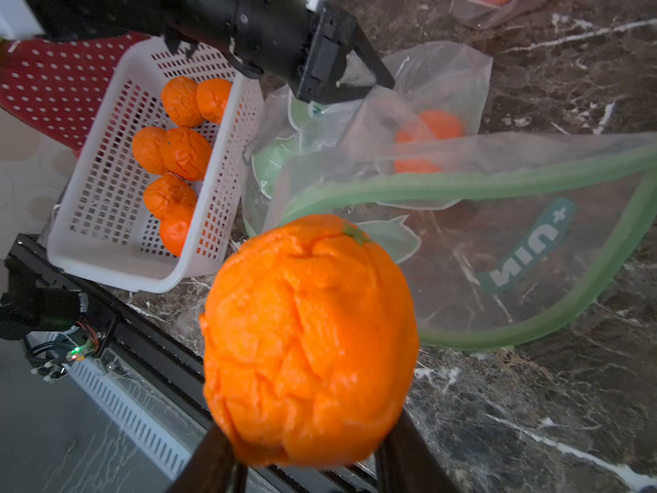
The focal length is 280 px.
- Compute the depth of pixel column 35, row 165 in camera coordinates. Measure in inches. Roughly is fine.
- Estimated at 22 inches.
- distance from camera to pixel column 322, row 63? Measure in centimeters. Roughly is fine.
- The depth is 22 centimeters.
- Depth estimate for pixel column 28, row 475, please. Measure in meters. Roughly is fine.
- About 0.40 meters from the camera.
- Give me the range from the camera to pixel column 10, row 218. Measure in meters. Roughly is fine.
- Close to 0.56 meters.
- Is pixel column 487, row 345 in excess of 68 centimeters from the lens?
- no
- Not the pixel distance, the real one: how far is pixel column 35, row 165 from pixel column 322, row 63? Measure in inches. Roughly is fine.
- Just about 29 inches.
